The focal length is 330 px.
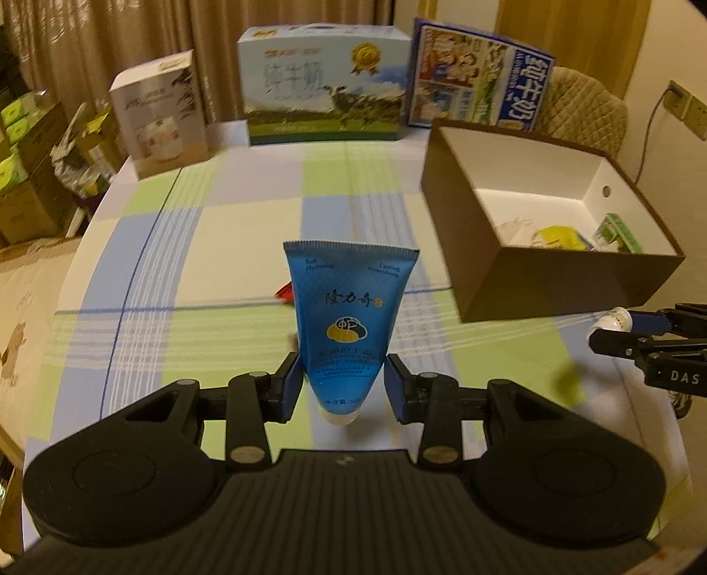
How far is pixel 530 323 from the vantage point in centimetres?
34.1

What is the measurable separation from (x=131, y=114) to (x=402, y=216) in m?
0.447

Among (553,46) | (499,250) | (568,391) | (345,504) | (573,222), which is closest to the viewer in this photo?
(345,504)

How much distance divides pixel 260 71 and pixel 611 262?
0.543 meters

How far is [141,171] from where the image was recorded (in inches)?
18.31

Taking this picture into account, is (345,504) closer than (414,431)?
Yes

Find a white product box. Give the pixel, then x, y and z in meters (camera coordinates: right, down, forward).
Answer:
(158,112), at (-0.292, -0.263, 0.400)

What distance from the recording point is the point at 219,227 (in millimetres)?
412

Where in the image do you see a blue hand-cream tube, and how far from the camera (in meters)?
(349, 319), 0.136 meters

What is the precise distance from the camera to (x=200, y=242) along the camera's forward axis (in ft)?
1.294

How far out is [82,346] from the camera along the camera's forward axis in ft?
0.952

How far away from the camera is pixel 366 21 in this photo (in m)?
1.032

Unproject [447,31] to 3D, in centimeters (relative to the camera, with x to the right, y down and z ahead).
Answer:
(17.7, -44.2, 43.8)

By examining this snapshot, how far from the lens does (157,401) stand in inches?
3.13

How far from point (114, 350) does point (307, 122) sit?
458 mm

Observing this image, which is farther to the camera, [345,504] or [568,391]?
[568,391]

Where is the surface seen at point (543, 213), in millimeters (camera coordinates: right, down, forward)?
(324, -114, 466)

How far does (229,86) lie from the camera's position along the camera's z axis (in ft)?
3.974

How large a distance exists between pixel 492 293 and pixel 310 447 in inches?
8.63
